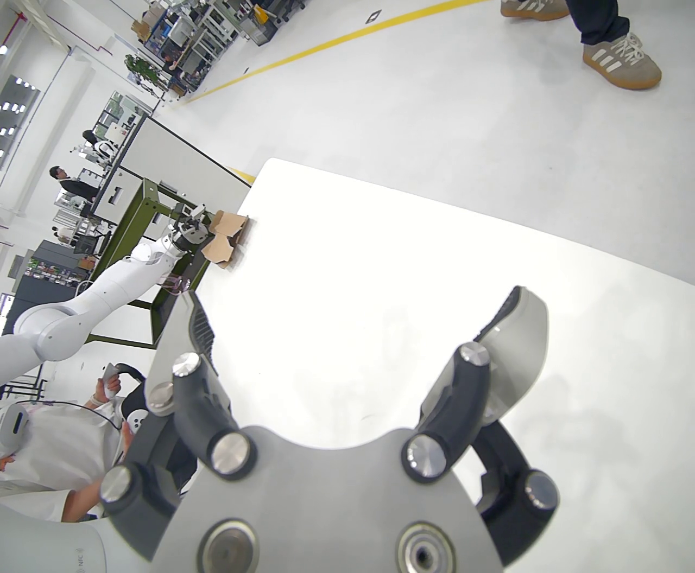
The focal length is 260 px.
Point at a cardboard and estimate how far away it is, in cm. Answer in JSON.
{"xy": [228, 225], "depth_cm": 70.3}
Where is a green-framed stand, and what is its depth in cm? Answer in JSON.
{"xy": [145, 205], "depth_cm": 87.9}
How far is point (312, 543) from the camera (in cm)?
4.3
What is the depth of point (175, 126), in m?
4.233
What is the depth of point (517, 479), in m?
0.065
